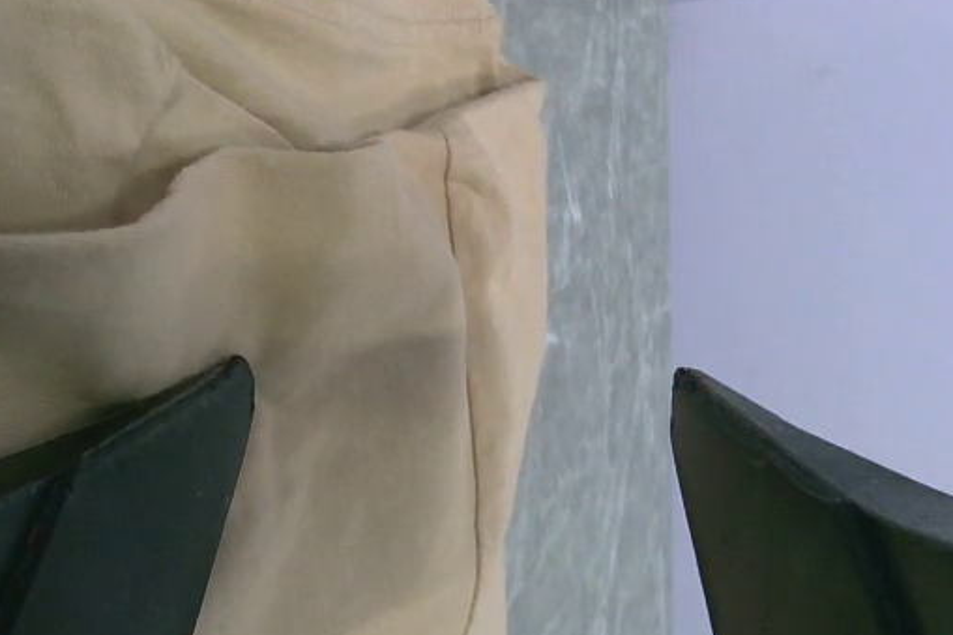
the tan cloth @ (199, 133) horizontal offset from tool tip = 2.0 inches left
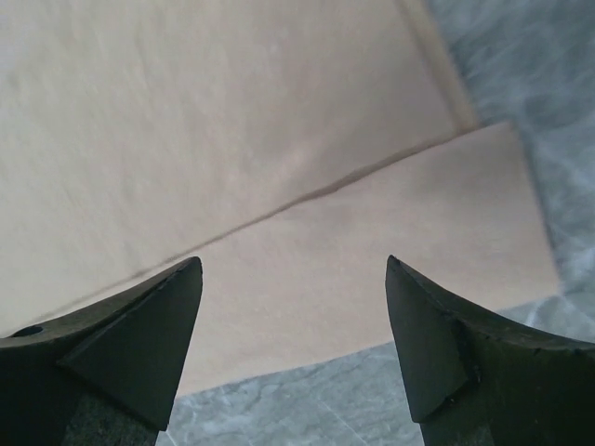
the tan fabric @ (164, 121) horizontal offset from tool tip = 2.7 inches left
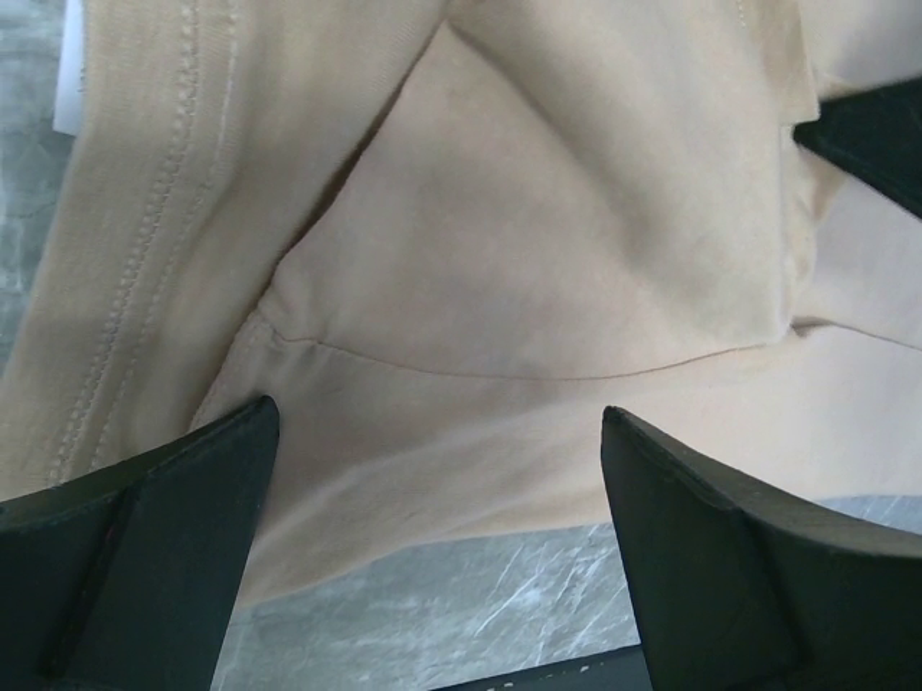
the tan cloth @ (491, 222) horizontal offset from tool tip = 0.6 inches right
